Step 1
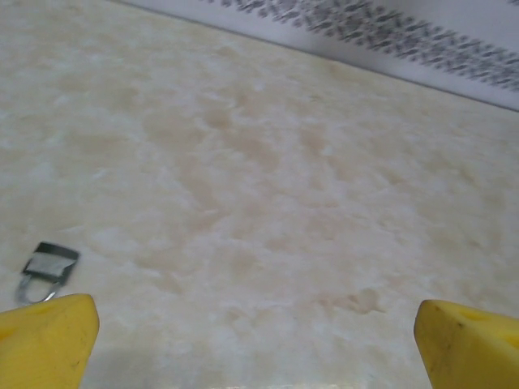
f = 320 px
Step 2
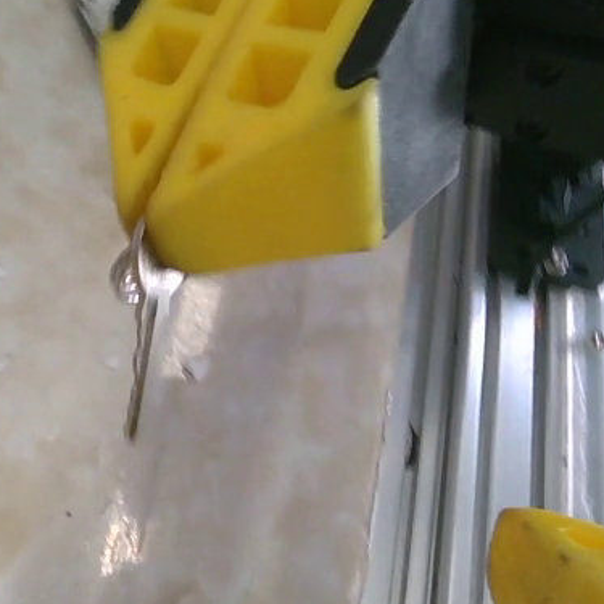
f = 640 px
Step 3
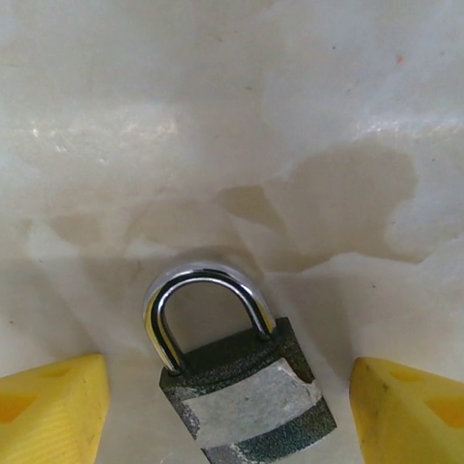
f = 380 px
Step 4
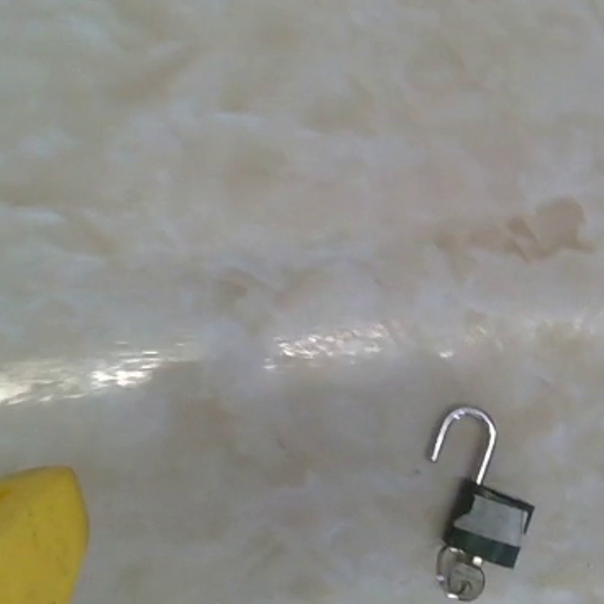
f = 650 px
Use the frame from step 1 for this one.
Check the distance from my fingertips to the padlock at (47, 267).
The Euclidean distance from the gripper fingertips to the padlock at (47, 267) is 230 mm.
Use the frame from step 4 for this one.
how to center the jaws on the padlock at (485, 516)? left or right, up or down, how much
In the wrist camera view, aligning the jaws with the padlock at (485, 516) takes a move of 48 mm to the right and 139 mm down.
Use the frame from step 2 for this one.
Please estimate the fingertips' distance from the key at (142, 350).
The straight-line distance between the gripper tips and the key at (142, 350) is 229 mm.
